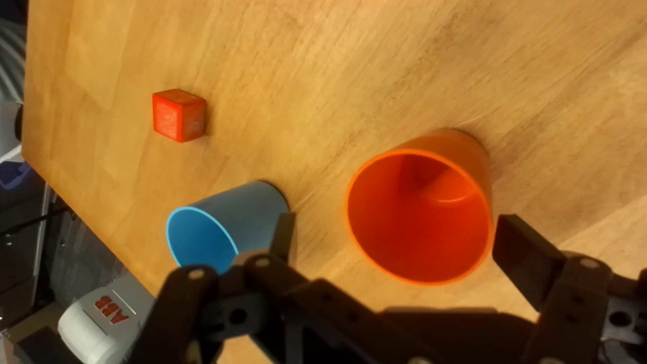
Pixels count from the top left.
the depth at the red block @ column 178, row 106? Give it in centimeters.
31.7

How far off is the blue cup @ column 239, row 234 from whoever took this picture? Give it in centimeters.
27.0

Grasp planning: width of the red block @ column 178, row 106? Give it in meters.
0.045

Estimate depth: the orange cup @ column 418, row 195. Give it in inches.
10.6

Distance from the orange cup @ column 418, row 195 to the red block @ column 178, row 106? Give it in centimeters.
21.3

